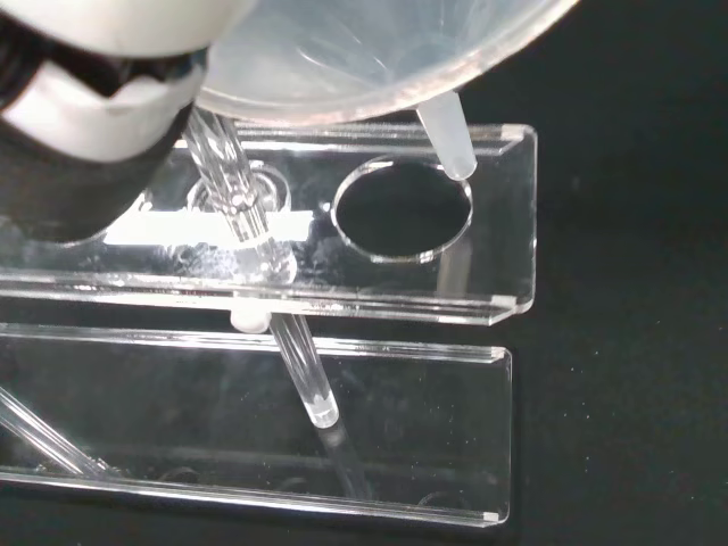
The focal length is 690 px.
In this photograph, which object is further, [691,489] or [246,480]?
[246,480]

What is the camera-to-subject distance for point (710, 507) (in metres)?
0.332

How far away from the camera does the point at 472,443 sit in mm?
362

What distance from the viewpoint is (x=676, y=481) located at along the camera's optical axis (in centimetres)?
34.1

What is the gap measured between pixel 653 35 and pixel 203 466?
44.7cm

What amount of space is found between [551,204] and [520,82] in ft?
0.399

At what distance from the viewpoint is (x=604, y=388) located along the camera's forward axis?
373 mm

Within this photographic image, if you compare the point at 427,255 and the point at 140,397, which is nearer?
the point at 427,255

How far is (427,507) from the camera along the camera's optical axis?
0.347 meters

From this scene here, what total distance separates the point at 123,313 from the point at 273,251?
0.833ft

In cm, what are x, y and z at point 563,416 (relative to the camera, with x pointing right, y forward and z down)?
(10.3, 36.7, 7.5)

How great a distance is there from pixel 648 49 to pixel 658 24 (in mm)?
31

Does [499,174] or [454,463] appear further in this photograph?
[454,463]

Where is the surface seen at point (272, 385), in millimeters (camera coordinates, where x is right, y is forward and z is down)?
(-54, 396, 63)

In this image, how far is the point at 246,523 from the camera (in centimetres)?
35.6

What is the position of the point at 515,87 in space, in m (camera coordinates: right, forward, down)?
(0.110, 0.519, -0.139)

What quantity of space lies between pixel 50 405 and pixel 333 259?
0.270 meters

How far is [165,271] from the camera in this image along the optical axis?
22.4cm

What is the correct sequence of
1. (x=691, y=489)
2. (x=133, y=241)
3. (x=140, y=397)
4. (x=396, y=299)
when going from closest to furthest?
(x=396, y=299)
(x=133, y=241)
(x=691, y=489)
(x=140, y=397)

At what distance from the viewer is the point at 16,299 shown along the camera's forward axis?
461 millimetres

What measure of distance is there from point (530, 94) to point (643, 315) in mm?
198

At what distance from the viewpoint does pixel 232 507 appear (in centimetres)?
36.1

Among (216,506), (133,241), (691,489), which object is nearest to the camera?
(133,241)
